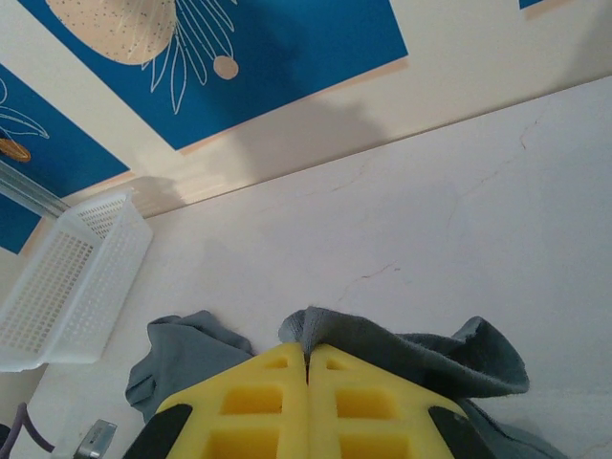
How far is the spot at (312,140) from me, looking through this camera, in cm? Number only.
60.0
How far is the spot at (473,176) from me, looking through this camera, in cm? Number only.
47.1
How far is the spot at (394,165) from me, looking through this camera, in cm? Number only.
54.9
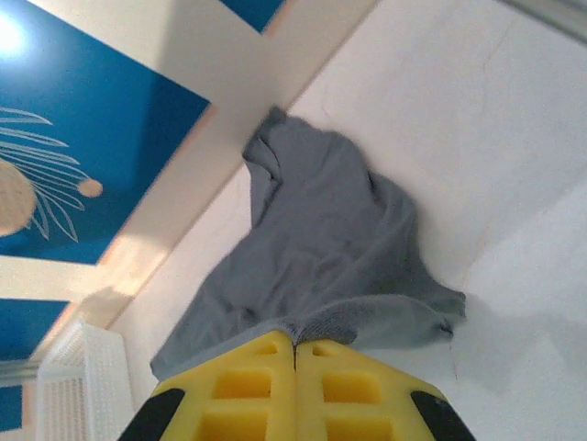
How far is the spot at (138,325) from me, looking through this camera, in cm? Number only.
80.6
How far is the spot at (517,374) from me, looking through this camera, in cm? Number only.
34.3
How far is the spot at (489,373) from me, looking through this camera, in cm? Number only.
35.7
